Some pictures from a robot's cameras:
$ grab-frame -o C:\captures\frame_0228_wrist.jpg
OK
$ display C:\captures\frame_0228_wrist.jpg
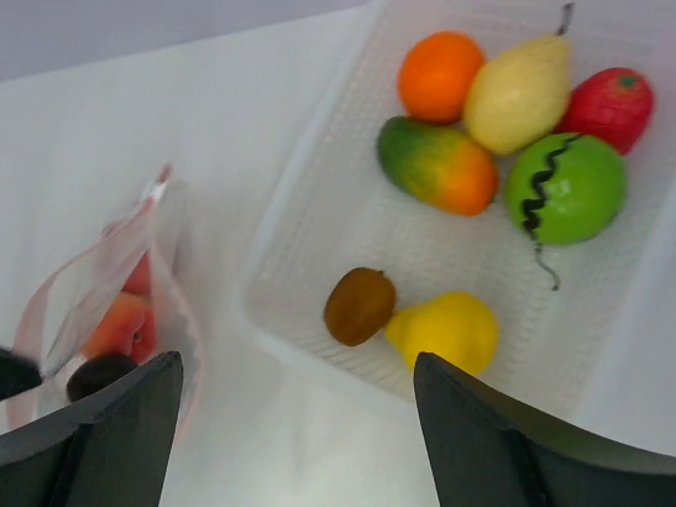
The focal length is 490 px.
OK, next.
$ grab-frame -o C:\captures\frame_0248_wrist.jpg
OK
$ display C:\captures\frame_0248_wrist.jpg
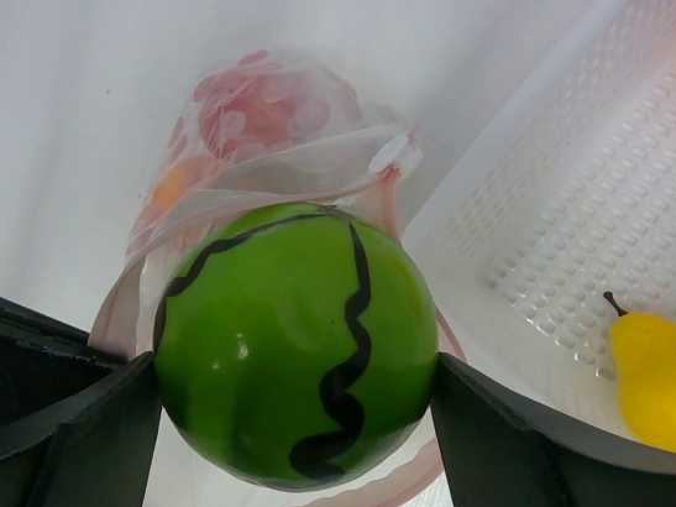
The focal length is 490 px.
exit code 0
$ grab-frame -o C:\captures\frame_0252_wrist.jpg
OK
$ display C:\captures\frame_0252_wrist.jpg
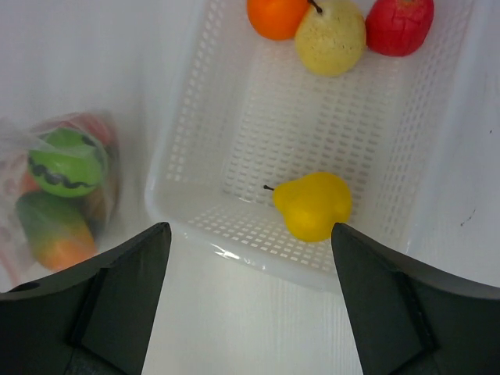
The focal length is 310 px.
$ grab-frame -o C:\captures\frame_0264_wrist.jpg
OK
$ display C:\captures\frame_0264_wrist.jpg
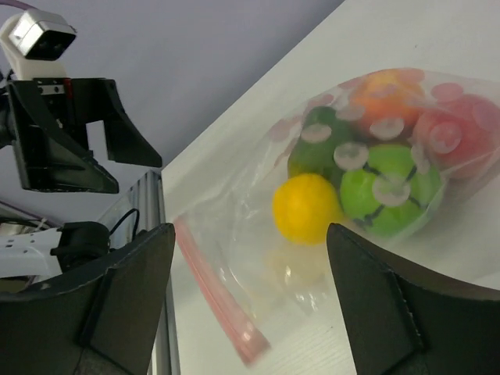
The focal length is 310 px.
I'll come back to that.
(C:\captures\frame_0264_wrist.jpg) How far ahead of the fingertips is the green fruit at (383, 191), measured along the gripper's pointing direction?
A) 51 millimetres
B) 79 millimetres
B
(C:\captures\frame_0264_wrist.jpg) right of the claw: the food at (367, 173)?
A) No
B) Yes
B
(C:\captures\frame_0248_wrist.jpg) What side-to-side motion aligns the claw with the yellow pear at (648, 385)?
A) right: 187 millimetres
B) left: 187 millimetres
A
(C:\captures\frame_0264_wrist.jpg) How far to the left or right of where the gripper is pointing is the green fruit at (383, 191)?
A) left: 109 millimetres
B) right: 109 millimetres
B
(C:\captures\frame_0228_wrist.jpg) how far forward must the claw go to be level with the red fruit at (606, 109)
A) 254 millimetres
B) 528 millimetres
A
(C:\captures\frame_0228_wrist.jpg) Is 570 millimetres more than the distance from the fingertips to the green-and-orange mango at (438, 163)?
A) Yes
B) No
A
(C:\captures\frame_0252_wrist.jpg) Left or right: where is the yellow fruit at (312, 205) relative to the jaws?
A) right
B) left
A
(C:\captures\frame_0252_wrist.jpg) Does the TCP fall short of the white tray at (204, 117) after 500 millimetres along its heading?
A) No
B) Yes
A
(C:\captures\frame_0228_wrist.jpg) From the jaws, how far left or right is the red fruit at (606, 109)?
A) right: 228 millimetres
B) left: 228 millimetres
A
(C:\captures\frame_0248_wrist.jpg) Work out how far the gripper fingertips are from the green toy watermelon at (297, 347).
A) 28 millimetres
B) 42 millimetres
B
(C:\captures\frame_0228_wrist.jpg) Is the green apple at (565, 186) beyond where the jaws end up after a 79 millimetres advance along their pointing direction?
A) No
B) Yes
B
